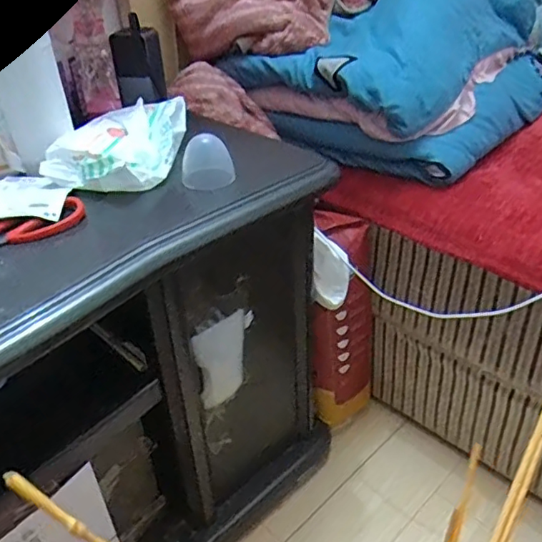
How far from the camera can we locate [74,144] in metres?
0.643

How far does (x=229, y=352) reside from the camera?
69.4 centimetres

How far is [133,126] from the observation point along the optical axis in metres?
0.700

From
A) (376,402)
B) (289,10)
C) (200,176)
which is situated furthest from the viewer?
(376,402)

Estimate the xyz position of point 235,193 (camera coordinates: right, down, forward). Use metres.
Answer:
(-0.040, -0.089, 0.633)

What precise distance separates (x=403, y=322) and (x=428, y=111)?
1.076ft

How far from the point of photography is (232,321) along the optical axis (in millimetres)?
681

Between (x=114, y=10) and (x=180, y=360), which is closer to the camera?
(x=180, y=360)

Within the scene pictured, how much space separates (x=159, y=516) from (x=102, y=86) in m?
0.633

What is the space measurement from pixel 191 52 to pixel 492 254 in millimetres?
650

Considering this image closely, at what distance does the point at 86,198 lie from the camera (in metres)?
0.595

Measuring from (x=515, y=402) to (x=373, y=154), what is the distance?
0.425 metres

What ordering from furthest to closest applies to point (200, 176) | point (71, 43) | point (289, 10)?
point (289, 10), point (71, 43), point (200, 176)

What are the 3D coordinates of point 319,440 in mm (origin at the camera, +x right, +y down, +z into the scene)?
(80, 281, 919)

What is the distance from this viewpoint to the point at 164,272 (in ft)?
1.930

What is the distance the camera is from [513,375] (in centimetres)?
79.0

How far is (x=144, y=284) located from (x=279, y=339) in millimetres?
281

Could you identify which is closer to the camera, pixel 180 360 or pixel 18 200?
pixel 18 200

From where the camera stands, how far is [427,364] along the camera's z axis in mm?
910

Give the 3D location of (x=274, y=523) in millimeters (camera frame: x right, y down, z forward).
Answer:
(6, 384, 843)

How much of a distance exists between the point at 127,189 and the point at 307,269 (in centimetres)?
27.2

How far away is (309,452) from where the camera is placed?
35.19 inches

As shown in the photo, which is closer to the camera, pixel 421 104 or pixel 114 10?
pixel 421 104
